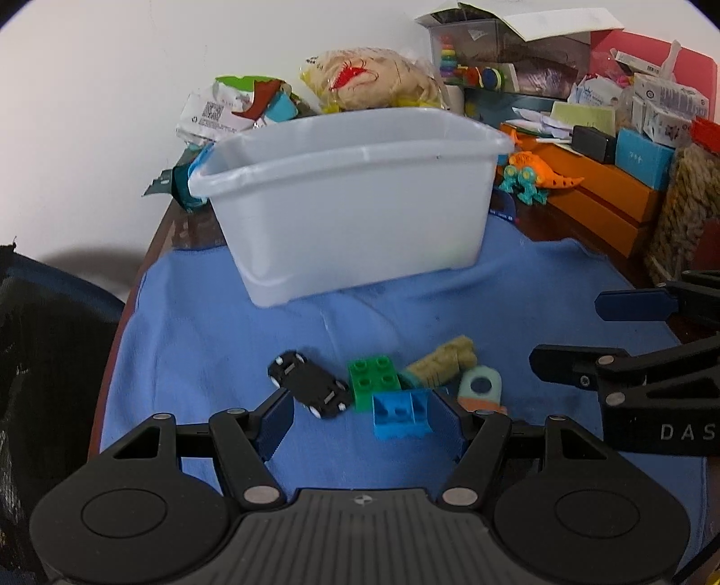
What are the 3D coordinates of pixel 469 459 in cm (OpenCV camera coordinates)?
(2.7, 3.4, 7.4)

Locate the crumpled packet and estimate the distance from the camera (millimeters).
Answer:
(216, 115), 393 millimeters

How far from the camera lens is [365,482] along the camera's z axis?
0.18 m

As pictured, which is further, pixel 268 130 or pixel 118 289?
pixel 118 289

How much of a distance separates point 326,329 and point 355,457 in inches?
4.55

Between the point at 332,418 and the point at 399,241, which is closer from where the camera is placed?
the point at 332,418

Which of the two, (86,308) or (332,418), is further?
(86,308)

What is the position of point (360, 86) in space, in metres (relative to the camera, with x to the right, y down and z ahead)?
(0.001, -0.389, 0.461)

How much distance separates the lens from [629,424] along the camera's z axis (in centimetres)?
7.3

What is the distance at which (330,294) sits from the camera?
307mm

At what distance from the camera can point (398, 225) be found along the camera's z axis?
27.4 cm

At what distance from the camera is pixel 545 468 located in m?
0.06

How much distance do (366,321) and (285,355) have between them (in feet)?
0.25

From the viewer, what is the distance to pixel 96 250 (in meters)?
0.65

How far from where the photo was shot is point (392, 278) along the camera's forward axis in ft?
1.04

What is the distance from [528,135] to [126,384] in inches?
24.26

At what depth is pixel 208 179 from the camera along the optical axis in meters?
0.20

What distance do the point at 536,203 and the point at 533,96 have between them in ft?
0.85
